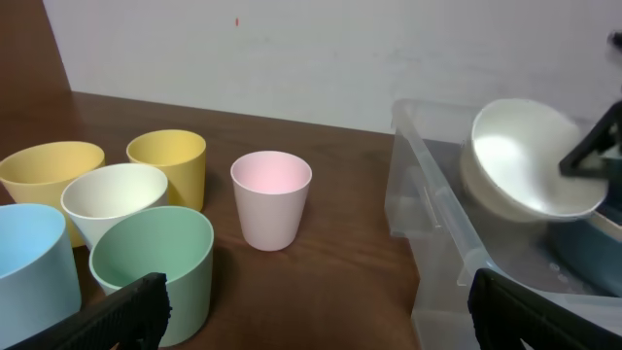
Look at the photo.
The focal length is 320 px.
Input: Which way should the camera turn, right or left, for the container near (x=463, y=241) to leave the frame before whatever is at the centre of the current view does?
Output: left
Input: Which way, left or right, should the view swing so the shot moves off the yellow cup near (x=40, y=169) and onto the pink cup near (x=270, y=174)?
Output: right
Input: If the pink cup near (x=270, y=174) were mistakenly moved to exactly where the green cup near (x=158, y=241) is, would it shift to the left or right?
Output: left
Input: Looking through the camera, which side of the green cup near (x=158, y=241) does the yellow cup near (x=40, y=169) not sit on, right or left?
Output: right
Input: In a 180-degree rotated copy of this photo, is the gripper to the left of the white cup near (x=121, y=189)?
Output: yes
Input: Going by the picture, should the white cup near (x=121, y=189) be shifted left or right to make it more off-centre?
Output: left
